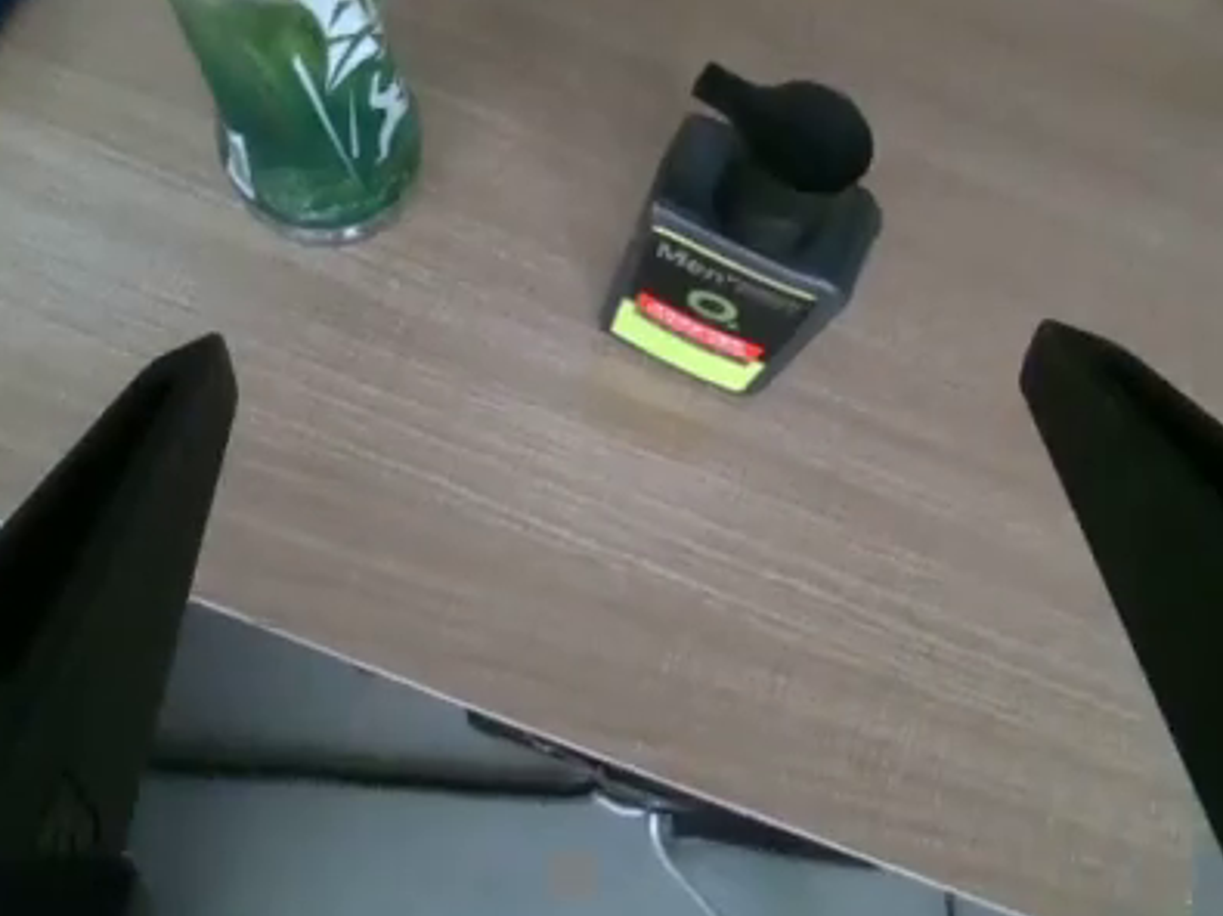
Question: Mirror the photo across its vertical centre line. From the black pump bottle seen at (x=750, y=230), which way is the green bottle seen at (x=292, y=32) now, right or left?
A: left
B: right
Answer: B

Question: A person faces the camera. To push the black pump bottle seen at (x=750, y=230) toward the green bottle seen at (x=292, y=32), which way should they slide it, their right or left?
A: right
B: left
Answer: A

